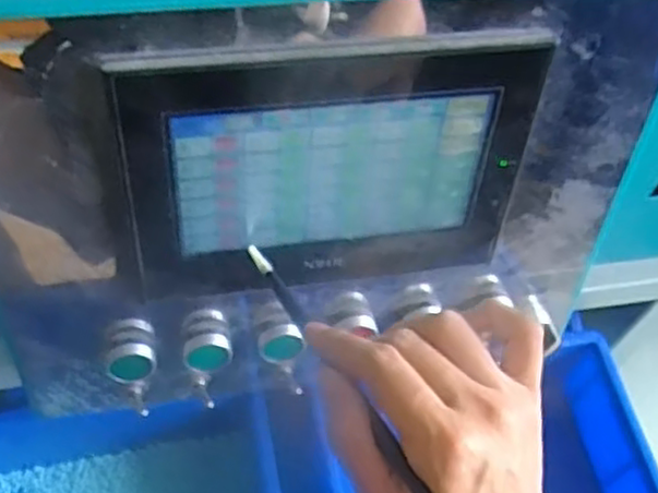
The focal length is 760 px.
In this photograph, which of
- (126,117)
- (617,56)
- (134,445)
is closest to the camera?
(126,117)

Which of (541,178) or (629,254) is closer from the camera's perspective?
(541,178)

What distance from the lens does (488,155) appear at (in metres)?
0.392

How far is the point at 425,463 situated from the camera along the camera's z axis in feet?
0.952

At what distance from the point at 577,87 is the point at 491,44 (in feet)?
0.195

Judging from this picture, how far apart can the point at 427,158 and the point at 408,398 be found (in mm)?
140

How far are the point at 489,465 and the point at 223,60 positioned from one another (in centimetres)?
19.9

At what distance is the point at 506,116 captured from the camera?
1.242 feet

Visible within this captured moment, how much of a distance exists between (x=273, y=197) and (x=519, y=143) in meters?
0.129

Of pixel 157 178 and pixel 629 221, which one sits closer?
pixel 157 178

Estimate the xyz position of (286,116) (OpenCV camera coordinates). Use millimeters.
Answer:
(-20, -61, 352)

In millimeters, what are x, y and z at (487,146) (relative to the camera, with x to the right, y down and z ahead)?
(80, -51, 388)

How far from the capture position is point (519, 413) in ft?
1.027

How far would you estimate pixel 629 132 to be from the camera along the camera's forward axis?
0.414m

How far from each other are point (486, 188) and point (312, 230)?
95 mm

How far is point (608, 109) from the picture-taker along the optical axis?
40.0cm

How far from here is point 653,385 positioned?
849 mm

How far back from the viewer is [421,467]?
0.291 meters

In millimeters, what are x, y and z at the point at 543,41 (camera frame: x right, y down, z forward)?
(99, -95, 355)

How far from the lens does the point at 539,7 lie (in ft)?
1.150

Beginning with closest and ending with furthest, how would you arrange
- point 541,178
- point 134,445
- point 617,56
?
point 617,56
point 541,178
point 134,445

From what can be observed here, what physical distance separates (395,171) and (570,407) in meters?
0.426

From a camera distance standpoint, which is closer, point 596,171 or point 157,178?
point 157,178
